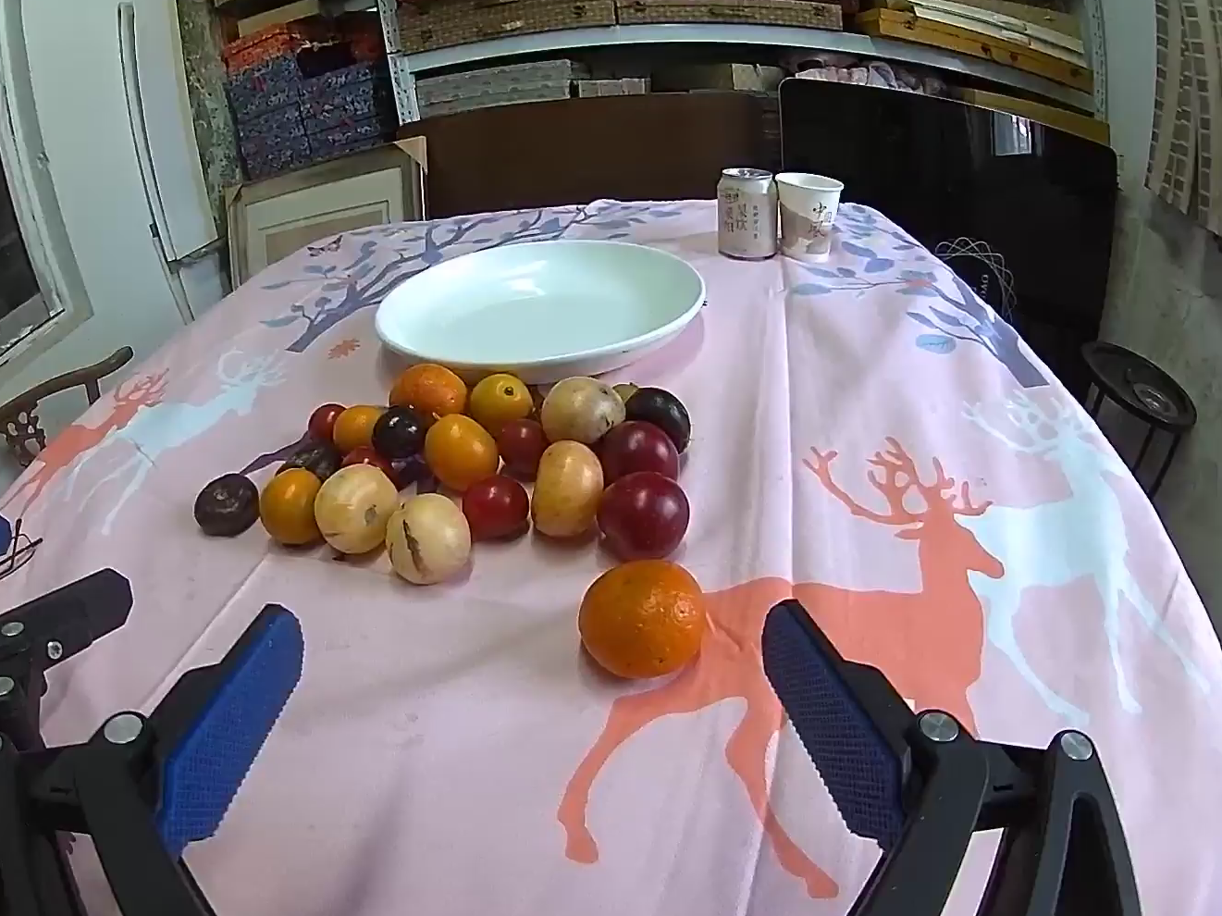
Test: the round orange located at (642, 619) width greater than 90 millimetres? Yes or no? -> No.
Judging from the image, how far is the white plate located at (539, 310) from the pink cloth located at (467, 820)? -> 388 millimetres.
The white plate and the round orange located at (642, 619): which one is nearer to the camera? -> The round orange.
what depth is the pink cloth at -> 155 millimetres.
